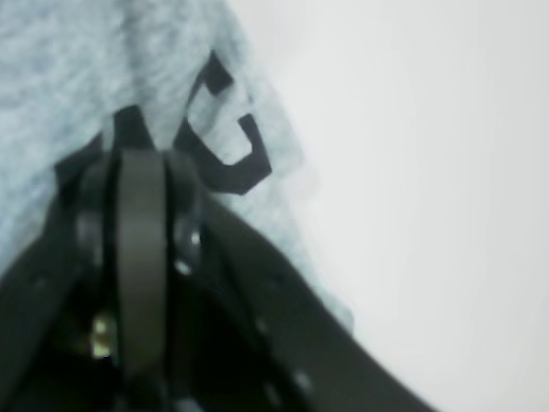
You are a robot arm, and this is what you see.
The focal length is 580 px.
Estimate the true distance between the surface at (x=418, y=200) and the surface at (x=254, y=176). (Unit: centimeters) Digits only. 5.2
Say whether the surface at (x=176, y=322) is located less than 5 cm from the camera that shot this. No
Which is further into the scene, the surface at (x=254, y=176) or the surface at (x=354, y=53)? surface at (x=354, y=53)
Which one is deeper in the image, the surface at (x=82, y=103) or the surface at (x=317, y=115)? surface at (x=317, y=115)
